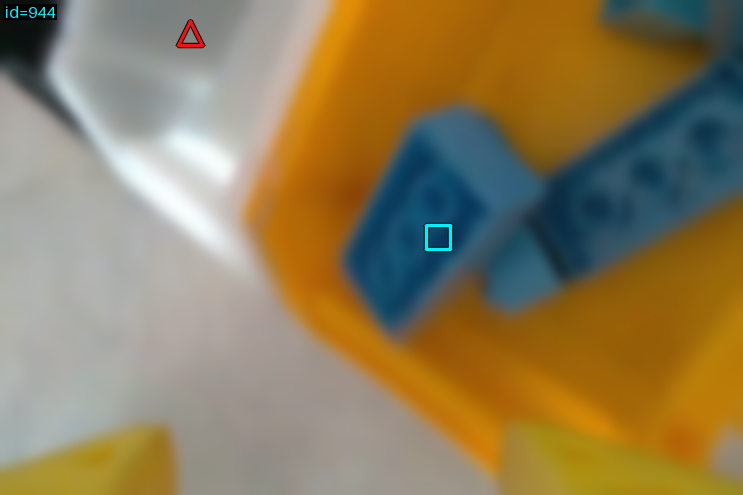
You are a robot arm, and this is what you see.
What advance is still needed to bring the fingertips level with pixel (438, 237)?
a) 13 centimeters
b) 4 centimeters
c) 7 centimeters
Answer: c
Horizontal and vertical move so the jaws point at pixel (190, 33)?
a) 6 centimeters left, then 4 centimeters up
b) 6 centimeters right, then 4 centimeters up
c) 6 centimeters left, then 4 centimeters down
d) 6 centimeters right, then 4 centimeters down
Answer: a
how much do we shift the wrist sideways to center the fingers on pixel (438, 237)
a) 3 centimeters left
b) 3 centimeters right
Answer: b
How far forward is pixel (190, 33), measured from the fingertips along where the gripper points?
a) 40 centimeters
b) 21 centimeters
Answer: b
